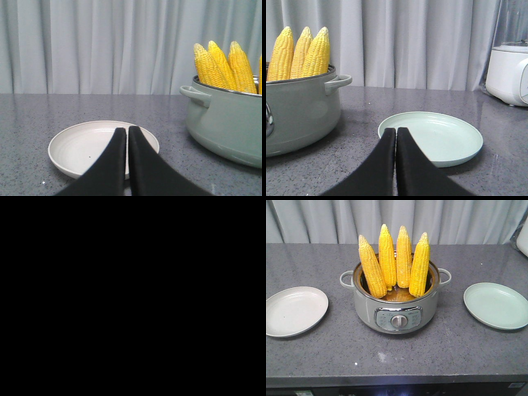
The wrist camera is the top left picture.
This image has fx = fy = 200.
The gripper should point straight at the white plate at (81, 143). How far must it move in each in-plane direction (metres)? Just 0.086 meters left and 0.178 meters down.
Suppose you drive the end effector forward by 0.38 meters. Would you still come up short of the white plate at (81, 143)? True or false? false
